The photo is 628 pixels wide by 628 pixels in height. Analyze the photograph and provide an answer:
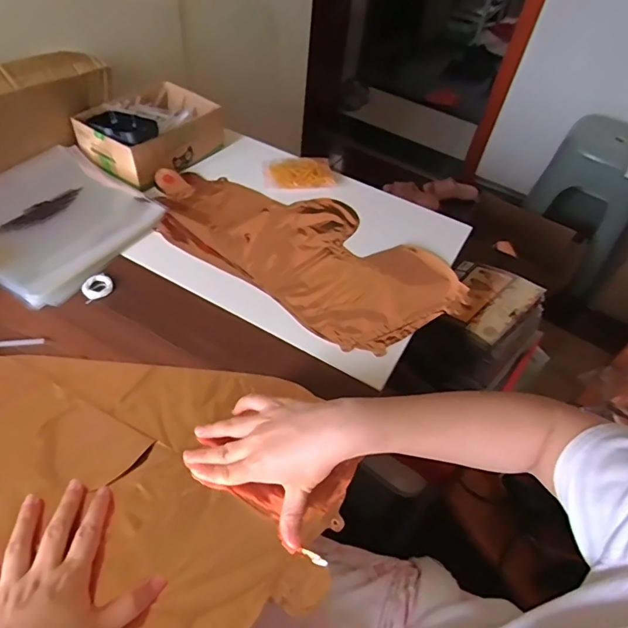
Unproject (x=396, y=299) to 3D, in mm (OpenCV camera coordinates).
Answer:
(105, -18, 584)

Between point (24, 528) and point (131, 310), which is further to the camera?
point (131, 310)

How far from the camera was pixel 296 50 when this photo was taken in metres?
1.219

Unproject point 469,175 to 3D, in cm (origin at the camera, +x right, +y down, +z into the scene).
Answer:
(73.8, -65.8, 218.3)

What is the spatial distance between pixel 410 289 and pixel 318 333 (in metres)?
0.145

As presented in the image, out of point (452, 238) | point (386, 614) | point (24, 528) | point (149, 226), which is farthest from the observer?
point (452, 238)

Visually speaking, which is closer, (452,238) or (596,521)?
(596,521)

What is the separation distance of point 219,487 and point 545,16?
5.408ft

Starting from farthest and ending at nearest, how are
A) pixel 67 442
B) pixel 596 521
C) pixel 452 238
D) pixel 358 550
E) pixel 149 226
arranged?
pixel 452 238 → pixel 149 226 → pixel 358 550 → pixel 67 442 → pixel 596 521

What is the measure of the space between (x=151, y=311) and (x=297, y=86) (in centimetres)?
100.3

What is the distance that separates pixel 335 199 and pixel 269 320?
25.9cm

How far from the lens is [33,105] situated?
1.963 feet

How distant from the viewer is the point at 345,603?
18.85 inches

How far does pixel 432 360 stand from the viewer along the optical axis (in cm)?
85.2

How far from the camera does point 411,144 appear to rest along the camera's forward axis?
2.454 meters

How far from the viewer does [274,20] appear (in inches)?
46.68

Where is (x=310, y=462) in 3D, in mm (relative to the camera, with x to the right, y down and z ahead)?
(-3, 120, 371)

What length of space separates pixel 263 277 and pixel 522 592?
658mm

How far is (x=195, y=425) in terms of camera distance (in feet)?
1.463

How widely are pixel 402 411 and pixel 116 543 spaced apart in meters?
0.256

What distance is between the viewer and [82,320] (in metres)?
0.513

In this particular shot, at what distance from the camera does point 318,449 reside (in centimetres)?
36.9
